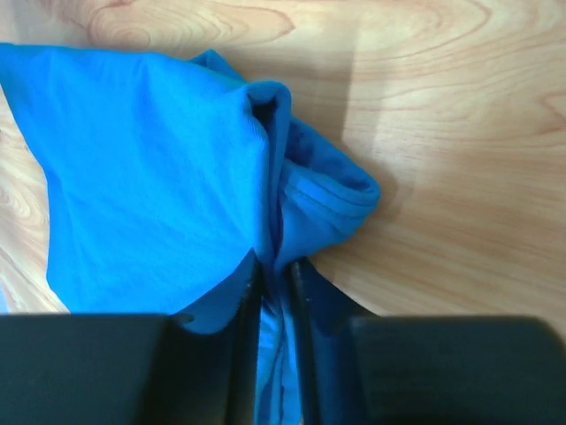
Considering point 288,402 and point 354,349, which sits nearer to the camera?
point 354,349

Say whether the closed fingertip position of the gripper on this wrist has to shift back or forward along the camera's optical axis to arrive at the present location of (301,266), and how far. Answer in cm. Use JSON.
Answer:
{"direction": "back", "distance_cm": 2.9}

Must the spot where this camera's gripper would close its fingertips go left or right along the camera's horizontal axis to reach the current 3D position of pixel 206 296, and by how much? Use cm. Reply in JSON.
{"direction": "left", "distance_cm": 1.9}

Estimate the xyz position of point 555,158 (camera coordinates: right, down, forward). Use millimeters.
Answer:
(71, -14, 87)

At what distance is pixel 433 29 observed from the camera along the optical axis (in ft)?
0.315

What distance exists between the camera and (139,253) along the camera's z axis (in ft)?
0.658

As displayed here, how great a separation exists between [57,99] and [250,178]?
151 millimetres

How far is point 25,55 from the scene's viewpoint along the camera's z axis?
199mm

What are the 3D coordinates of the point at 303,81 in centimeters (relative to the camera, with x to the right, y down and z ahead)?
(0.9, -4.8, 12.5)

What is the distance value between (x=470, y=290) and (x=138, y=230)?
16.7 centimetres

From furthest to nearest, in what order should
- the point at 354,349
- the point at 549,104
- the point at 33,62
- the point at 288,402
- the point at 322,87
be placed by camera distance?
the point at 33,62, the point at 288,402, the point at 322,87, the point at 549,104, the point at 354,349

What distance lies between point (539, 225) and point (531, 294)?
0.021 meters

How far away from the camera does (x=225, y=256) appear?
0.160m

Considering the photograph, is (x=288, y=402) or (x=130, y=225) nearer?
(x=288, y=402)

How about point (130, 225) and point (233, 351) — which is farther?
point (130, 225)

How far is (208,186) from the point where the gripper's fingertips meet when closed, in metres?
0.044

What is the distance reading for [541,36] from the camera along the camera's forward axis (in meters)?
0.083

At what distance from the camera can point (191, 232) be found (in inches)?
6.68

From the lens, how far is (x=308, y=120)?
12.9 cm

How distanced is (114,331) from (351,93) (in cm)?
10.5

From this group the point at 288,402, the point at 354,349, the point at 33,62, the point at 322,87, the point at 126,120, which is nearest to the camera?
the point at 354,349

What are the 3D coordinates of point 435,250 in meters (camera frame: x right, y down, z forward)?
(0.052, 0.013, 0.112)

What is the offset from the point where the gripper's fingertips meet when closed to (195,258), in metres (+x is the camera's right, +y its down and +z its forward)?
(-0.042, 0.004, 0.025)

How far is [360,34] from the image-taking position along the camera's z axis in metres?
0.109

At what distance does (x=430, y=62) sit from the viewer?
99mm

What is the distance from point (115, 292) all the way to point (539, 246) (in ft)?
0.736

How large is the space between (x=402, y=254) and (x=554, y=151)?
0.053 metres
